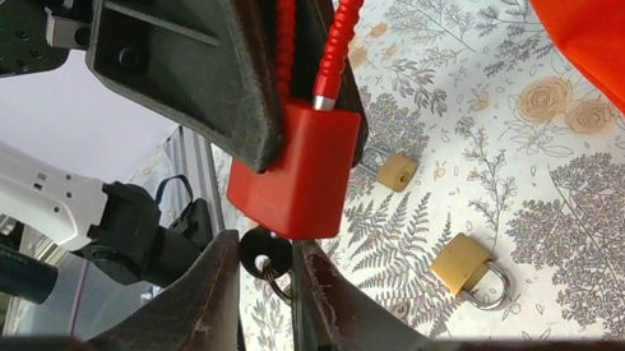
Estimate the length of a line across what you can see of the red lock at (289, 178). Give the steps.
Physical span ≈ 3.1 cm
Edges: (278, 234), (305, 102)
Span in pixels = √((305 − 278)² + (234 − 102)²) = 135 px
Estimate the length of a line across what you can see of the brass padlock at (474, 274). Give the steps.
Physical span ≈ 3.6 cm
Edges: (457, 295), (491, 255)
Span in pixels = √((491 − 457)² + (295 − 255)²) = 52 px
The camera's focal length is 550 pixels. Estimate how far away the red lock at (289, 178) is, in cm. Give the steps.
Depth = focal length × physical span / span in pixels = 550 × 3.1 / 135 = 12.6 cm
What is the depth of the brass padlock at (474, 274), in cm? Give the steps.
Depth = focal length × physical span / span in pixels = 550 × 3.6 / 52 = 38.1 cm
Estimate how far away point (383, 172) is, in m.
0.48
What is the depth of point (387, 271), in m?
0.44
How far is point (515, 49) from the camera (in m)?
0.45
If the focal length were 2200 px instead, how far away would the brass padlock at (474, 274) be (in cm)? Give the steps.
Depth = focal length × physical span / span in pixels = 2200 × 3.6 / 52 = 152.3 cm
